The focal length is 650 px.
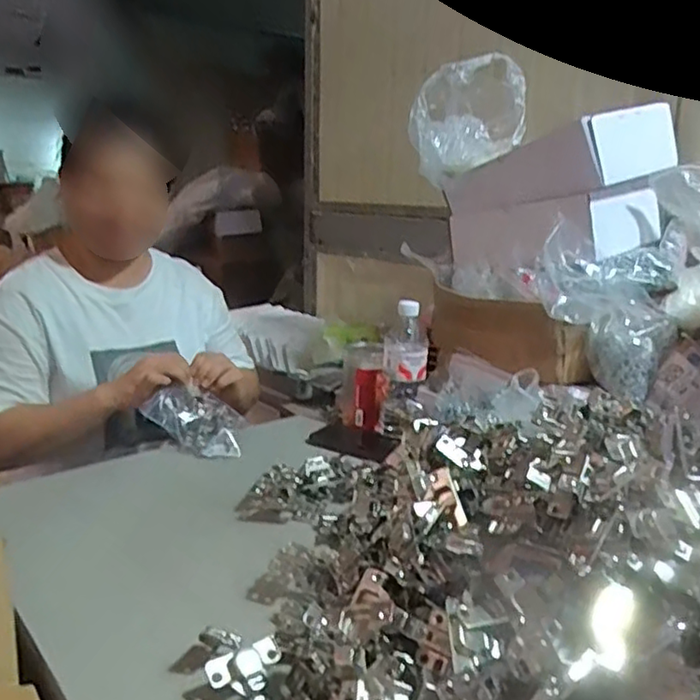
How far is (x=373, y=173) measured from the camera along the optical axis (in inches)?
60.58

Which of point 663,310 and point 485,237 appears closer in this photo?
point 663,310

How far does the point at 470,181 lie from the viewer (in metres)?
1.04

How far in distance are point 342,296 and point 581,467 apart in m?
1.19

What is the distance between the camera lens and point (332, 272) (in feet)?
5.52

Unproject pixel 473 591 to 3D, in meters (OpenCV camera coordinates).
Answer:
(0.098, 0.192, 0.512)

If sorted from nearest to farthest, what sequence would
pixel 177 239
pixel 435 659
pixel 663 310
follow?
pixel 435 659, pixel 663 310, pixel 177 239

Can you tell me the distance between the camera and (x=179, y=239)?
7.970 ft

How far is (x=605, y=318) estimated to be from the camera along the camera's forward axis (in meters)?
0.90

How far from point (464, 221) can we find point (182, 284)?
1.650 feet

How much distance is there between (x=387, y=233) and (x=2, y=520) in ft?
3.34

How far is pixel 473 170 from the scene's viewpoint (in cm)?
103.7

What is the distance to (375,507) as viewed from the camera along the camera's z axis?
2.392ft

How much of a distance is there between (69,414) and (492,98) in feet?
2.76

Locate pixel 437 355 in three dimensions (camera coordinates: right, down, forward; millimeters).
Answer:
(152, 11, 1126)

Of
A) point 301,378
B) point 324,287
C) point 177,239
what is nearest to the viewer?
point 301,378

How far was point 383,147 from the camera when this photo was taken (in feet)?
4.89

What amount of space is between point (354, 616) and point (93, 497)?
0.53m

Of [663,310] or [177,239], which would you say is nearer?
[663,310]

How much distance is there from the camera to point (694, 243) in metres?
0.94

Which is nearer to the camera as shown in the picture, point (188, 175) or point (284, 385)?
point (284, 385)

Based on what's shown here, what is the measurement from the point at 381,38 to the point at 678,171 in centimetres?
75.2

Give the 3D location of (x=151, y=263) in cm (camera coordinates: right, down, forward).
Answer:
(-34.3, -14.9, 111.2)
